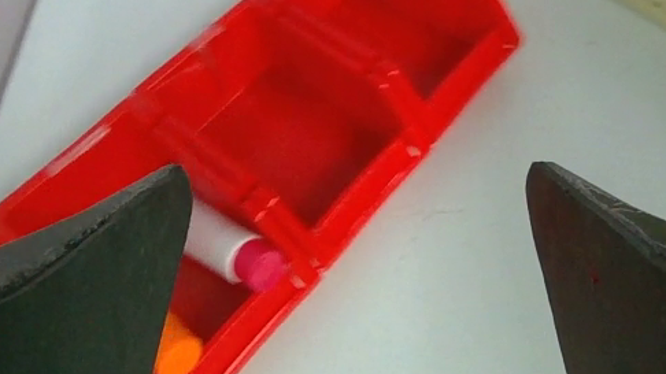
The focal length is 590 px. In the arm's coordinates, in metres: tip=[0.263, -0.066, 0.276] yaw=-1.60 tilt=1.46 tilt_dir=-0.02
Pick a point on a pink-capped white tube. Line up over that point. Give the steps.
Pink-capped white tube: at (236, 252)
Going straight down, the gripper lands at: (395, 372)
Offset right in the picture ≈ -0.093 m
Offset up in the picture ≈ 0.058 m
Picture right, in the arm's axes = (cos(yaw), sin(yaw)) = (cos(-1.60), sin(-1.60)) = (-0.029, -1.000)
Picture up, in the arm's axes = (-sin(yaw), cos(yaw)) = (1.000, -0.029)
Move = offset right × picture right + offset up × picture up = -0.093 × (-0.029, -1.000) + 0.058 × (1.000, -0.029) = (0.061, 0.091) m
New position = tip + move = (0.263, -0.066) + (0.061, 0.091) = (0.324, 0.025) m
Length of the move = √(0.061² + 0.091²) = 0.110 m
Already lined up (within 0.02 m)? 0.110 ≥ 0.02, so no
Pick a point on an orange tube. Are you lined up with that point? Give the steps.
Orange tube: at (177, 351)
Going straight down, the gripper lands at: (395, 372)
Offset right in the picture ≈ -0.118 m
Offset up in the picture ≈ 0.001 m
Picture right, in the arm's axes = (cos(yaw), sin(yaw)) = (cos(-1.60), sin(-1.60)) = (-0.029, -1.000)
Picture up, in the arm's axes = (-sin(yaw), cos(yaw)) = (1.000, -0.029)
Move = offset right × picture right + offset up × picture up = -0.118 × (-0.029, -1.000) + 0.001 × (1.000, -0.029) = (0.004, 0.118) m
New position = tip + move = (0.263, -0.066) + (0.004, 0.118) = (0.267, 0.052) m
Length of the move = √(0.004² + 0.118²) = 0.118 m
Lined up (within 0.02 m)? 0.118 ≥ 0.02, so no
